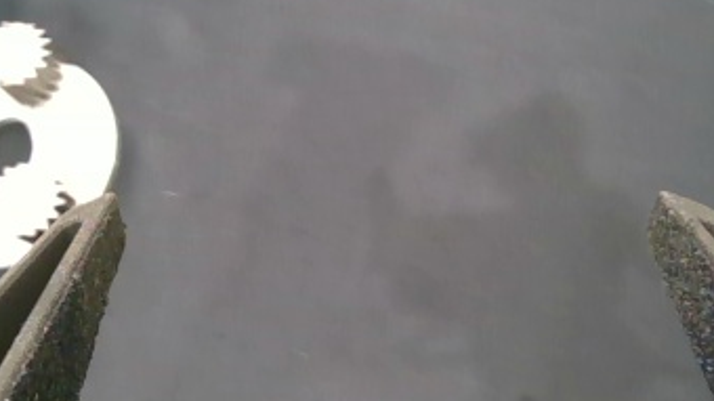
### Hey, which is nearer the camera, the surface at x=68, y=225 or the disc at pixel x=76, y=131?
the surface at x=68, y=225

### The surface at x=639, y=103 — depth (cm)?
38.2 cm

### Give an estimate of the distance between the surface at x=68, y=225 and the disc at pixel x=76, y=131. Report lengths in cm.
32.3 cm

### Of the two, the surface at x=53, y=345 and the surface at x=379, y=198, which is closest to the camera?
the surface at x=53, y=345

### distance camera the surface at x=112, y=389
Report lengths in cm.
35.9 cm

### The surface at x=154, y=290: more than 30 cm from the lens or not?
yep

